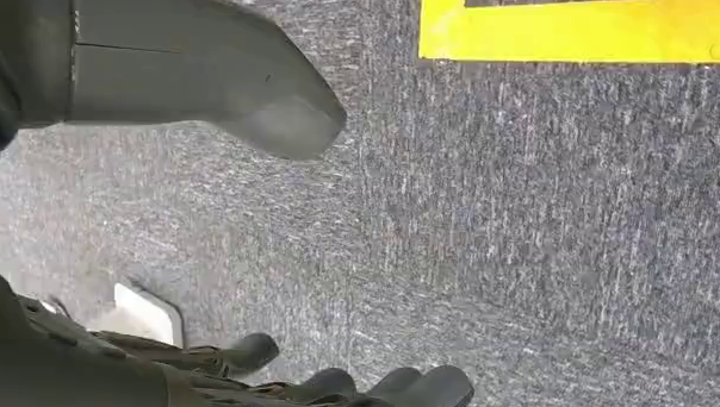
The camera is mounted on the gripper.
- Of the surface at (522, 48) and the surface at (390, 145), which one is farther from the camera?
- the surface at (390, 145)
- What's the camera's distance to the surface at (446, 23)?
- approximately 661 millimetres
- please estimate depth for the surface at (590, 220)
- approximately 598 millimetres
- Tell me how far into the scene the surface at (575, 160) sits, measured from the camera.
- approximately 596 millimetres
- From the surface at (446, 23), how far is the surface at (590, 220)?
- approximately 296 millimetres
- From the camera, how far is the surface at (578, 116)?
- approximately 586 millimetres
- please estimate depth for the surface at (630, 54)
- approximately 546 millimetres
